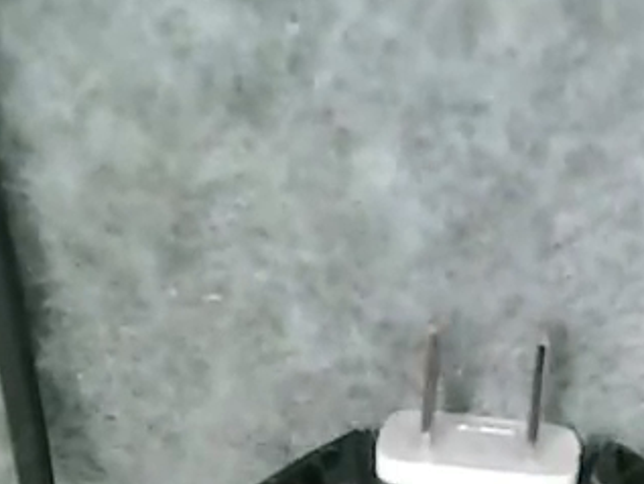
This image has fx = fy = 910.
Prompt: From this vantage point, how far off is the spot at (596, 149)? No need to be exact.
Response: about 10 centimeters

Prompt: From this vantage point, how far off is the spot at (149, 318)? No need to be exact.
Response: about 12 centimeters

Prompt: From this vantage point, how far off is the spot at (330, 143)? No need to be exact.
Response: about 11 centimeters

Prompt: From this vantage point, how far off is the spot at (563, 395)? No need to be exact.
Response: about 11 centimeters

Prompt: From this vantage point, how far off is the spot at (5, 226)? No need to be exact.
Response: about 12 centimeters

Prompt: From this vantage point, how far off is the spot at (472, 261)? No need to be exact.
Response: about 11 centimeters

